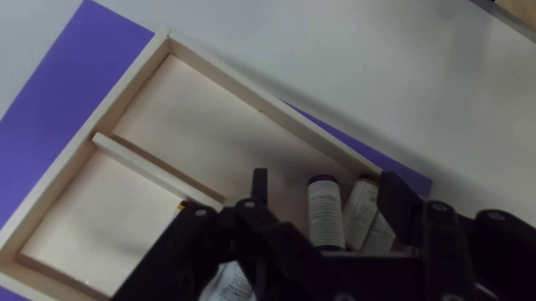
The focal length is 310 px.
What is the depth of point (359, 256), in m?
0.097
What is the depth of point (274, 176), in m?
0.242
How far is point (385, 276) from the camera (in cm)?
8.8
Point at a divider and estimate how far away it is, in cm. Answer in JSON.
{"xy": [144, 164], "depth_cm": 19.3}
